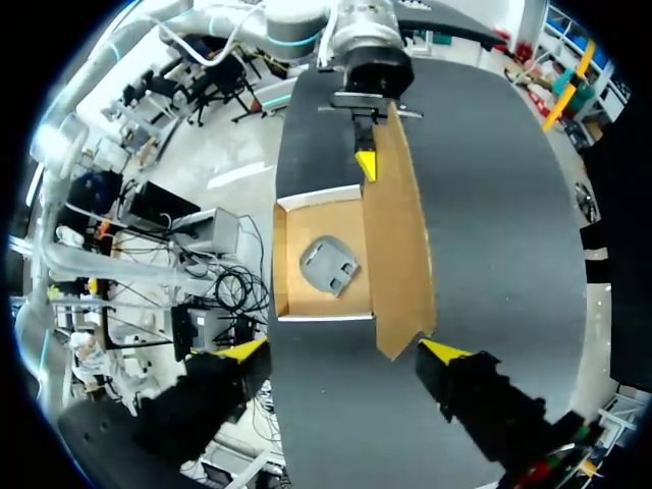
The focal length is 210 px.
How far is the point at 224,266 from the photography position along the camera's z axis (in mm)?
1097

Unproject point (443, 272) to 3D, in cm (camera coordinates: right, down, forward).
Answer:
(16.4, 1.8, 31.3)

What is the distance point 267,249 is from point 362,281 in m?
0.894

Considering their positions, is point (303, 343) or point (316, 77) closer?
point (303, 343)

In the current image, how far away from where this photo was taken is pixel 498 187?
31.3 centimetres

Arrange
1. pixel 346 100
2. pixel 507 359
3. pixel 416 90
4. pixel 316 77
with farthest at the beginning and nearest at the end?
1. pixel 316 77
2. pixel 416 90
3. pixel 507 359
4. pixel 346 100

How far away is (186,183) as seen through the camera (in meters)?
1.546

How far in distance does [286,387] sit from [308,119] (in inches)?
22.17

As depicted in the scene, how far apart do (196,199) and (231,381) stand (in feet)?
6.323

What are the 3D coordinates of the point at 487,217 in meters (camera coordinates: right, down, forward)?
(0.262, -0.078, 0.311)

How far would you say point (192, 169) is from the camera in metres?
1.569

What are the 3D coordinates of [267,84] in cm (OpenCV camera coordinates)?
(-55.9, -134.6, 113.2)

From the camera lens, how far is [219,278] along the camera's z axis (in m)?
1.091

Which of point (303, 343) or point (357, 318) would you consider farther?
point (303, 343)

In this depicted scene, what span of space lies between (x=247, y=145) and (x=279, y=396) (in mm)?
1757

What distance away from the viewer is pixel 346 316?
304mm

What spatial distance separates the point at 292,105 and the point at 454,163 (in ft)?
1.364

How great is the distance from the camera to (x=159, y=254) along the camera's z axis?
106.7cm

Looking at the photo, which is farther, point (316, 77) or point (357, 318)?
point (316, 77)

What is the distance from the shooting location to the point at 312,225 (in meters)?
0.362

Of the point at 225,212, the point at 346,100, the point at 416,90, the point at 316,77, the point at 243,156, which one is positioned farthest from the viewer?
the point at 243,156

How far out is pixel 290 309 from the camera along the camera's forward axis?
348mm

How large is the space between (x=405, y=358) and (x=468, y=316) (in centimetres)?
12.2
